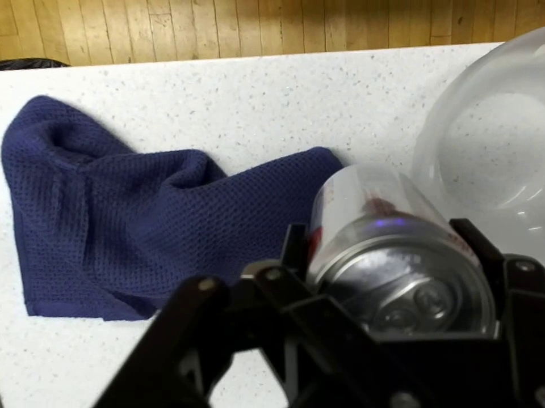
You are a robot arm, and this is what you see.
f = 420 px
Determine the distance from the can located at (405,271) to the bowl located at (502,153). Give it in centimeters. Round it.
Answer:
28 cm
Please give distance of pixel (536,269) from pixel (181,193). Give it in centimeters. Round it.
Answer:
25 cm
If I'm looking through this camera, how far away is pixel (369,204) in centimeters? Round it.
Answer:
15 cm
Taking pixel (374,302) as the closer one, how much farther is the bowl located at (502,153) in centimeters? Round it.
Answer:
22 cm
Pick the nearer of the can located at (405,271) and pixel (53,127).
Answer:
The can located at (405,271)
Which is nearest the camera out of pixel (536,269) and pixel (134,83)?
Answer:
Pixel (536,269)
Find the depth of pixel (68,139). Give it in centimeters. Round it.
Answer:
33 cm
Distance of pixel (181,193) from camera < 20 cm?
Answer:
No
